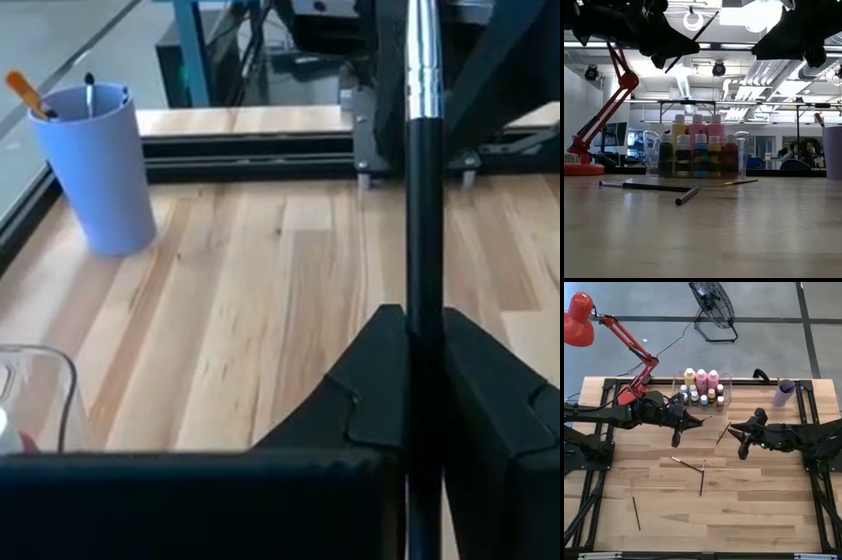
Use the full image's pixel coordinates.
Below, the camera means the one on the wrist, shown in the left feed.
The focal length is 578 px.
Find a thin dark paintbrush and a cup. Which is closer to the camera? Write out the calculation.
Thin dark paintbrush: pixel (418, 134), depth ≈ 9.1 cm
Cup: pixel (107, 171), depth ≈ 45.3 cm
Compare the depths: 9.1 < 45.3
Closer to the camera: thin dark paintbrush
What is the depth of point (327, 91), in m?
2.373
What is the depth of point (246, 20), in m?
2.418
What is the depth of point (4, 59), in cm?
338.8
